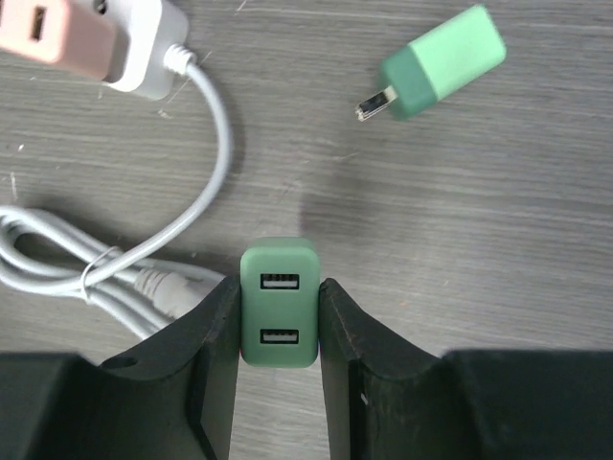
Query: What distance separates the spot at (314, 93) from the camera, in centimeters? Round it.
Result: around 22 cm
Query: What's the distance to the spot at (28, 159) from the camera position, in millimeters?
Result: around 241 mm
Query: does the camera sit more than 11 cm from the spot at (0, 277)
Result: yes
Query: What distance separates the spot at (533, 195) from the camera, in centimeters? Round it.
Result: around 21 cm
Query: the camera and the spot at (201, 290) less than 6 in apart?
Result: no
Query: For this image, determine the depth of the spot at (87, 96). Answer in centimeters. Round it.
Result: around 23 cm
